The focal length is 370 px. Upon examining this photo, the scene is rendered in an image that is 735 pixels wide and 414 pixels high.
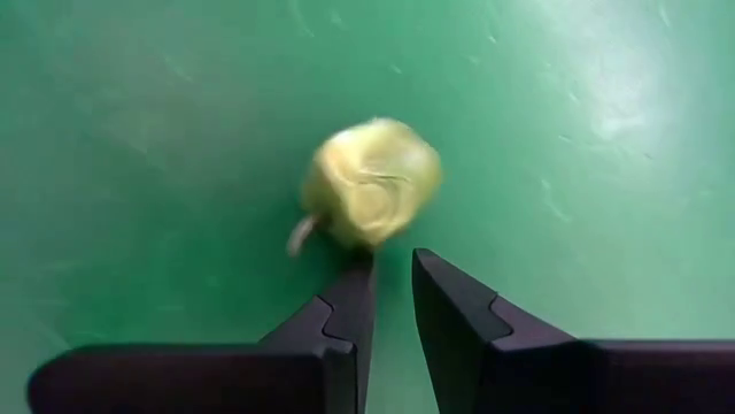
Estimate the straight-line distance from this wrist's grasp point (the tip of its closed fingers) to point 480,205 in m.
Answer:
0.034

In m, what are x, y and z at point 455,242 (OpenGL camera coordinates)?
(0.027, -0.011, -0.118)

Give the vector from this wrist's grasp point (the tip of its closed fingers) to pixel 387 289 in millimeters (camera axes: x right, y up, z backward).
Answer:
(-5, -5, -3)

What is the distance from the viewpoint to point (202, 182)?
0.098 meters

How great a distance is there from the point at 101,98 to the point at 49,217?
0.031 metres

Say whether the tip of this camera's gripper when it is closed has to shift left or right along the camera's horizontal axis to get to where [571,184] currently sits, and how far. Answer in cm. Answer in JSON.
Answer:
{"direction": "right", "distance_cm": 6.0}

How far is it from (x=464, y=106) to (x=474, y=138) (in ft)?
0.035

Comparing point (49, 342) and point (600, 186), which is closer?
point (49, 342)

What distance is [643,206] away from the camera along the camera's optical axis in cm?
14.0

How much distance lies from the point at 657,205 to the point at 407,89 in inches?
4.26

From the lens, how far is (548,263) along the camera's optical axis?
12.8 centimetres

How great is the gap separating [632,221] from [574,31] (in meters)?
0.072

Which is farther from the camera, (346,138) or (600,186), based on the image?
(600,186)

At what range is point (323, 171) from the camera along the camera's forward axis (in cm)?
9.4

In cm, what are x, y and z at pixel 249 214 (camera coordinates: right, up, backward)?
(-3.2, -0.2, -10.1)

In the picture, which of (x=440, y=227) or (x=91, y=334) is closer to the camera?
(x=91, y=334)

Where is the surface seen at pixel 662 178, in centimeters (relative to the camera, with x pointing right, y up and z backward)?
(11.3, 1.1, -14.3)

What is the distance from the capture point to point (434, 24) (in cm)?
11.6

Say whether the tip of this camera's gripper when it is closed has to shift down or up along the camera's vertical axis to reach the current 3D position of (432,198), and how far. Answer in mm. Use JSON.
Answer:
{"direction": "up", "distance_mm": 22}

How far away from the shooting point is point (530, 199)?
4.95 inches

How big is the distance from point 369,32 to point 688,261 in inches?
5.94

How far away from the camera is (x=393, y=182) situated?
99 mm

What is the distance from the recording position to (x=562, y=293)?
129 millimetres

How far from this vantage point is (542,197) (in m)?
0.127

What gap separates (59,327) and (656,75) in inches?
8.16
